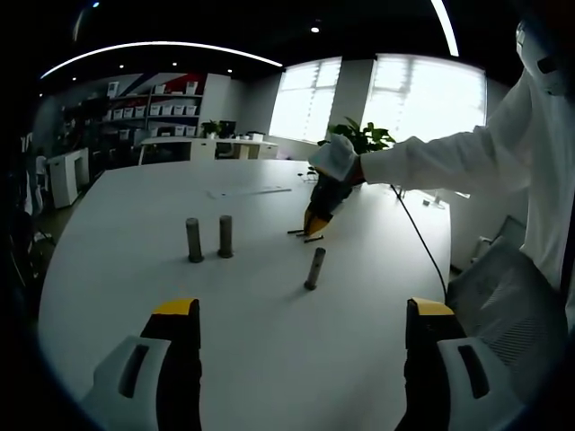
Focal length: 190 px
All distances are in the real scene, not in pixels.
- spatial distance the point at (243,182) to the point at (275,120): 391 cm.
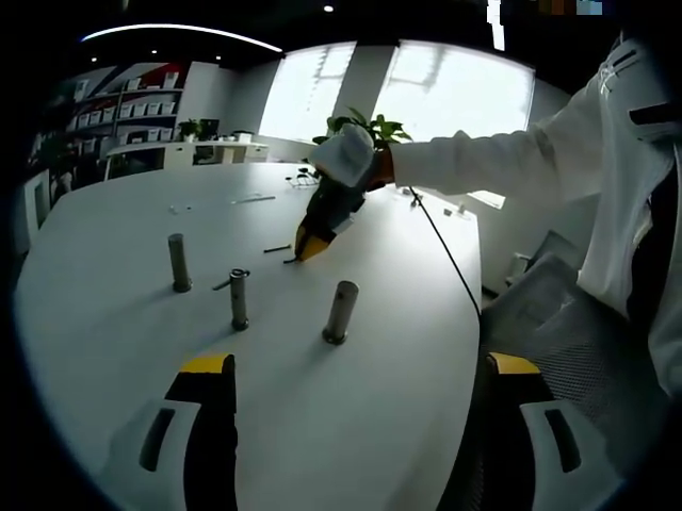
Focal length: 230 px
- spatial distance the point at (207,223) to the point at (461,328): 47 cm.
